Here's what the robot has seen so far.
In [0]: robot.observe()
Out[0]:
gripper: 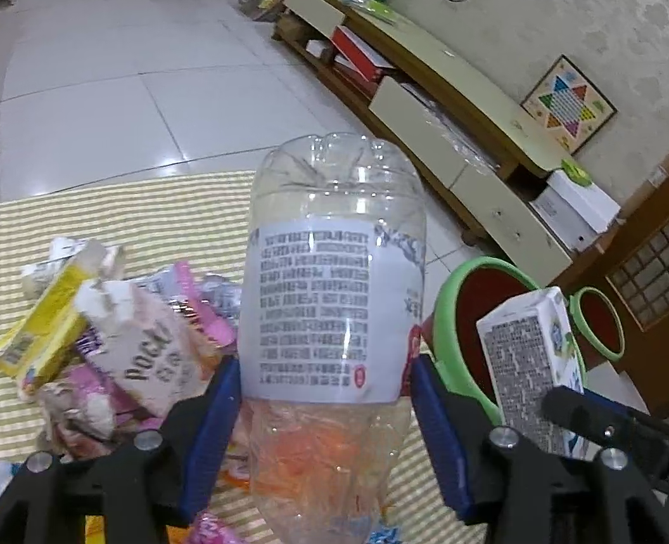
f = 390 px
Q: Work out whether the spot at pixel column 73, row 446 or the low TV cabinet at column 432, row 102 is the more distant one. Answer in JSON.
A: {"result": "low TV cabinet at column 432, row 102"}
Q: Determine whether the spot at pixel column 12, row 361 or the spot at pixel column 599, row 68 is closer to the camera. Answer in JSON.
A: {"result": "spot at pixel column 12, row 361"}
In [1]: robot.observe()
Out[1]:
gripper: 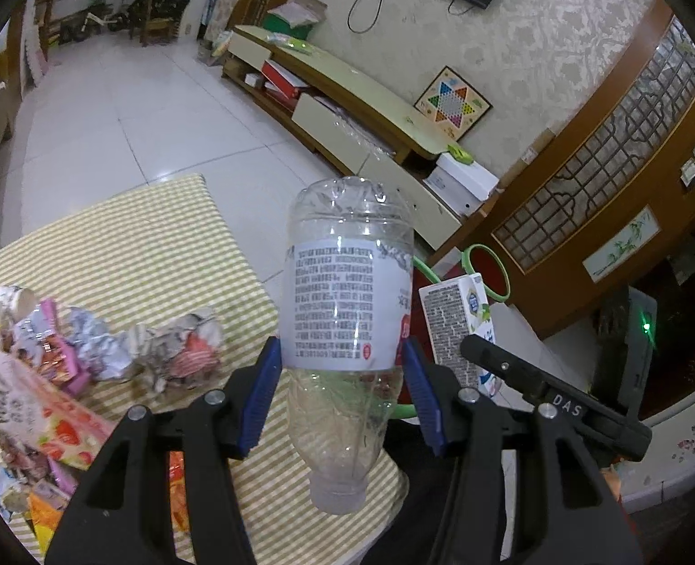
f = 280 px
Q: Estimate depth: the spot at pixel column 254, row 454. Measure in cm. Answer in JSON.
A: {"result_cm": 21.6}
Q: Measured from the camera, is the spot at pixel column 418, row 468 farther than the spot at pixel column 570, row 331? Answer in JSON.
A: {"result": false}
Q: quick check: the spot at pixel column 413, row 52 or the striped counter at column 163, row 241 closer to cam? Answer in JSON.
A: {"result": "striped counter at column 163, row 241"}
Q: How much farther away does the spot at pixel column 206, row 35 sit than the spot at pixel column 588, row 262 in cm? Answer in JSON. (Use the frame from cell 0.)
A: {"result_cm": 63.2}
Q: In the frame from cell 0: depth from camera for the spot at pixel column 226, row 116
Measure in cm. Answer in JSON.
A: {"result_cm": 124.6}
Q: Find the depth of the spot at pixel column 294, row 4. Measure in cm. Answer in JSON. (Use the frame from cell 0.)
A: {"result_cm": 155.7}
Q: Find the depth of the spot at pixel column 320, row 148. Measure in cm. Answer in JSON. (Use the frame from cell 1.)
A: {"result_cm": 118.9}
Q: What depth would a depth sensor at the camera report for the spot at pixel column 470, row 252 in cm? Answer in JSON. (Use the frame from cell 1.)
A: {"result_cm": 100.6}
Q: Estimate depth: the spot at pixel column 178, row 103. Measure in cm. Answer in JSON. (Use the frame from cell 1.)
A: {"result_cm": 106.8}
